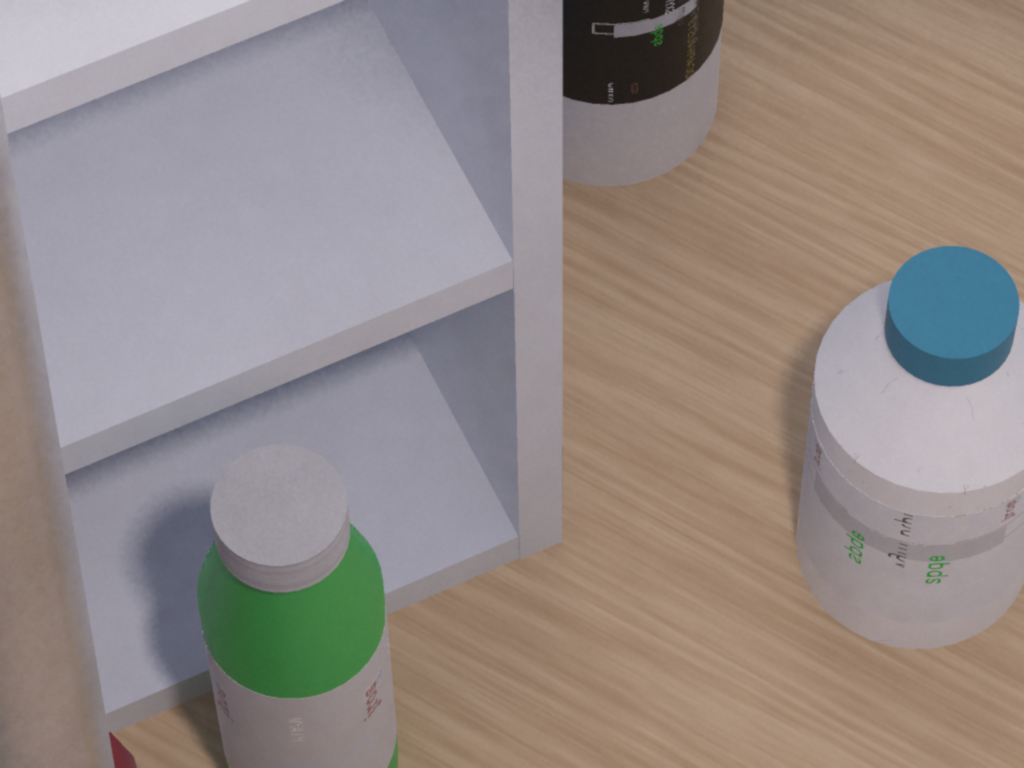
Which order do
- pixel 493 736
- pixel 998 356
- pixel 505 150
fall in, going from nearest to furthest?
pixel 505 150
pixel 998 356
pixel 493 736

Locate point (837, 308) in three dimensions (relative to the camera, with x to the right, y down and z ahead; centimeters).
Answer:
(8.6, -2.0, 104.8)

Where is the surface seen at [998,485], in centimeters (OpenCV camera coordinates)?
(11.4, 2.4, 92.8)

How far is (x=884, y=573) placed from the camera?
967 millimetres

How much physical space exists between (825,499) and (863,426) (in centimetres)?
3.9

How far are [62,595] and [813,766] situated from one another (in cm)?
39.0

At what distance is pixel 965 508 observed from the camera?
933 mm

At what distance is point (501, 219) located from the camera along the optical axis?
87.9cm

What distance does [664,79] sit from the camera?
40.47 inches

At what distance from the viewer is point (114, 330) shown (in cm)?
87.7

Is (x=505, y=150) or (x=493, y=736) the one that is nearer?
(x=505, y=150)

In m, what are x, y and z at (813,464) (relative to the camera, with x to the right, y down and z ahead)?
(0.073, 0.019, 0.960)

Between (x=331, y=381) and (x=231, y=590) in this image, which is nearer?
(x=231, y=590)

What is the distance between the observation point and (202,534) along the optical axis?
100.3 cm

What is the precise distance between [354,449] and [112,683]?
0.09 meters

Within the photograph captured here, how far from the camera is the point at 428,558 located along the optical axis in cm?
99.9

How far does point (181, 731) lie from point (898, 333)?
0.21 meters

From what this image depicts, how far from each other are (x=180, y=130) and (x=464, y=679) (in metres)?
0.17

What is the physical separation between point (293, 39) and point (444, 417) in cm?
14.1

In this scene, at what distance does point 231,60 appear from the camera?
91.2 centimetres

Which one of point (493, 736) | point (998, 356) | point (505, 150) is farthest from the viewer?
point (493, 736)

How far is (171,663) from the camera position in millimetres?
986

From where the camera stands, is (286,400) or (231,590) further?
(286,400)
